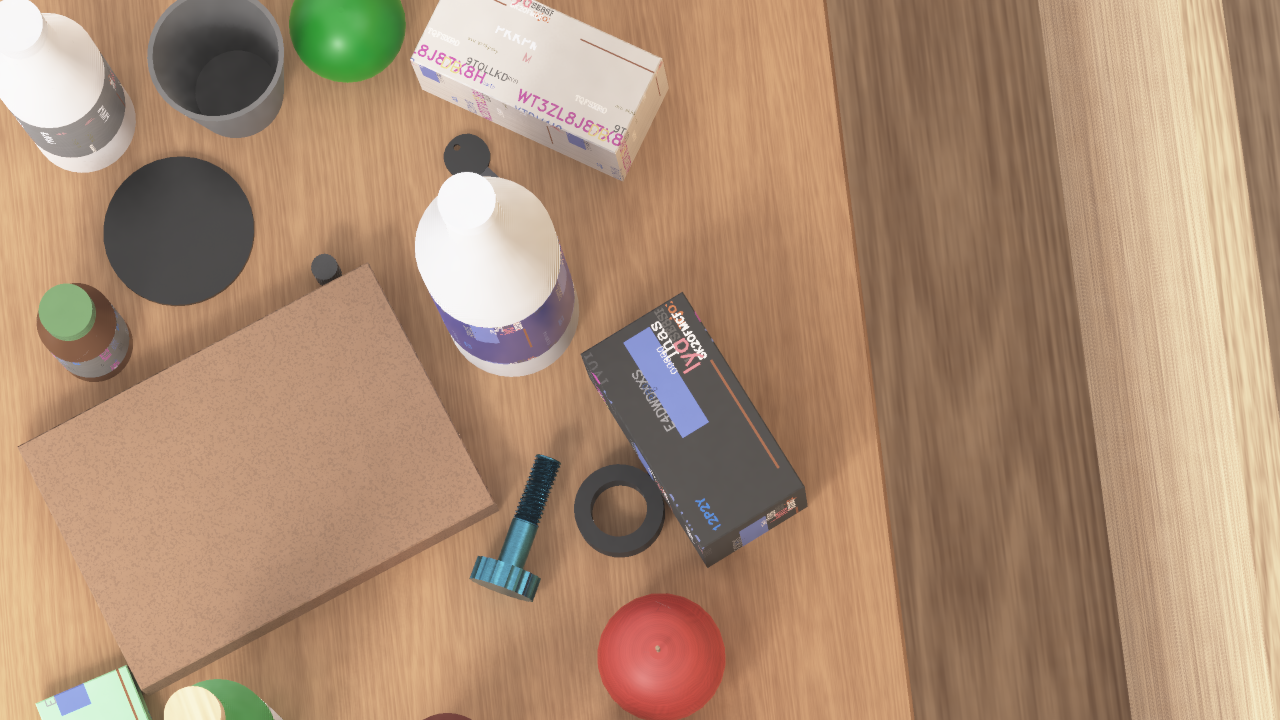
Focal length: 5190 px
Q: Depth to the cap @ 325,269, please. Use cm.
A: 295
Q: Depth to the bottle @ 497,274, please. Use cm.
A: 275
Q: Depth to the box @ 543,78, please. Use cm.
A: 291
